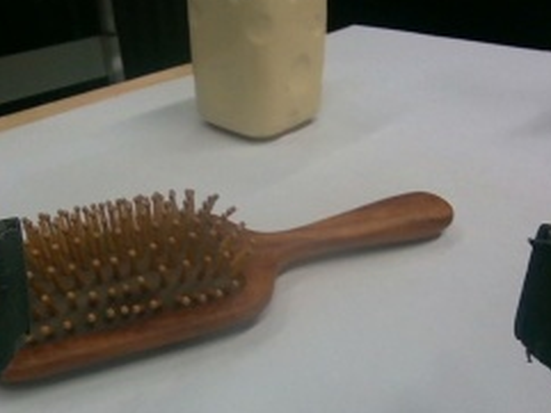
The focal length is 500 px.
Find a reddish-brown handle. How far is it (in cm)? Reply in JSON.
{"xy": [405, 217], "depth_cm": 25.2}
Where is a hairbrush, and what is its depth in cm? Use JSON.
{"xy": [154, 272], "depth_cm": 20.8}
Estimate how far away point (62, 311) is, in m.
0.194
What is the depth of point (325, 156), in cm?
35.7
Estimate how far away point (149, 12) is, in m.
1.963
